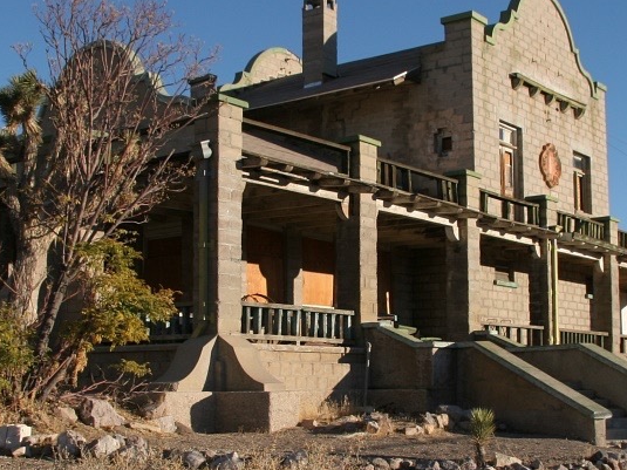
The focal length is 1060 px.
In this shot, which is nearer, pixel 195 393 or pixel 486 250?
pixel 195 393

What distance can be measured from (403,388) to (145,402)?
5.66 meters

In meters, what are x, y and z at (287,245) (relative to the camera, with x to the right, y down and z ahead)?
(-0.57, 0.24, 23.92)

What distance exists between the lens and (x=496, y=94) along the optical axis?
2656 cm

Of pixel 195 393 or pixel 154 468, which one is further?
pixel 195 393

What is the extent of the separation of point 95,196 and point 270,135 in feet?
32.2

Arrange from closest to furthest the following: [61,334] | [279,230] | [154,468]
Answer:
[154,468]
[61,334]
[279,230]

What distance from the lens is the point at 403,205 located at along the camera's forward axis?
21.9 metres

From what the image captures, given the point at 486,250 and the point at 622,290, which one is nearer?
the point at 486,250

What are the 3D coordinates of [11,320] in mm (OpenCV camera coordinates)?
(-3846, 1092, 13625)

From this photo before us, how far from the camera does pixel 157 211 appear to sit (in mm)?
22189

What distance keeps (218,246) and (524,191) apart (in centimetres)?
1241

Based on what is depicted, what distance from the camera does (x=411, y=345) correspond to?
1933 centimetres

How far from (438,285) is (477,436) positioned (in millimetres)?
14035

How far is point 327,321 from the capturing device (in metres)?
19.5

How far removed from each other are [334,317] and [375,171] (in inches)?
120

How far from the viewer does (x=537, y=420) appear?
18.3 meters

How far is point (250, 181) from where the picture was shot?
59.9 feet

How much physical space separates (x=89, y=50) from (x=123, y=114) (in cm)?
100

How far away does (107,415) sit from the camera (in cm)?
1399

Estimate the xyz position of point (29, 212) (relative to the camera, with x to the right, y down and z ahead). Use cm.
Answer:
(-413, -32, 1563)

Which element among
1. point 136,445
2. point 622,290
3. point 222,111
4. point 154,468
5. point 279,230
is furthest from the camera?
point 622,290

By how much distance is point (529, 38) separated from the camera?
1124 inches
